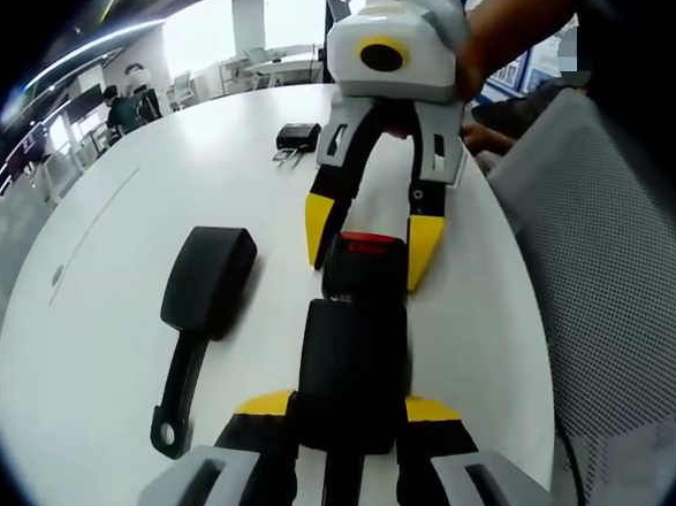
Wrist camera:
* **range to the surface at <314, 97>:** 18.7 in
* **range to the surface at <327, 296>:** 5.4 in
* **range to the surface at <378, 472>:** 3.4 in
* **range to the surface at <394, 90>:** 5.1 in
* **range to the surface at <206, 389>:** 4.5 in
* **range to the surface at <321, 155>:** 6.4 in
